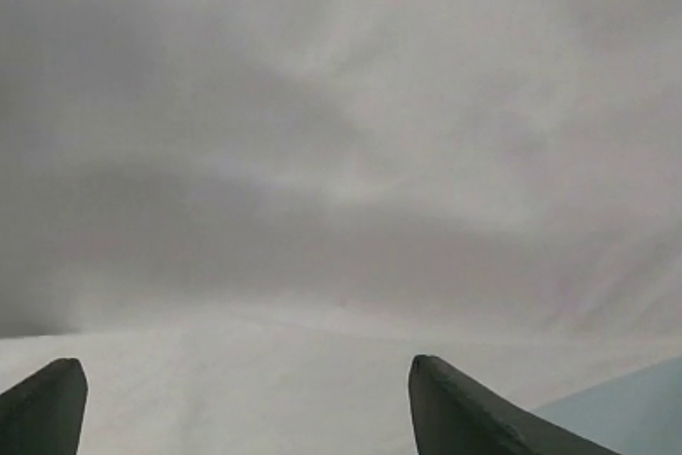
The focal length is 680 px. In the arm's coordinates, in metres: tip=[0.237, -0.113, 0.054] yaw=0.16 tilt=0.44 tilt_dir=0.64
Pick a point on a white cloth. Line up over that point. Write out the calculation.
White cloth: pixel (263, 132)
Spot straight below the gripper: (179, 260)
Offset right in the image ~ 0.024 m
Offset up in the image ~ 0.033 m
Image right, in the arm's axes = (cos(yaw), sin(yaw)) = (cos(0.16), sin(0.16)) = (0.987, 0.159)
Image up, in the arm's axes = (-sin(yaw), cos(yaw)) = (-0.159, 0.987)
Move = offset right * image right + offset up * image up = 0.024 * (0.987, 0.159) + 0.033 * (-0.159, 0.987) = (0.018, 0.036) m
New position = tip + move = (0.237, -0.113) + (0.018, 0.036) = (0.255, -0.077) m
Length of the move = sqrt(0.018**2 + 0.036**2) = 0.040 m
Lined up before moving (within 0.02 m)? 0.040 >= 0.02, so no
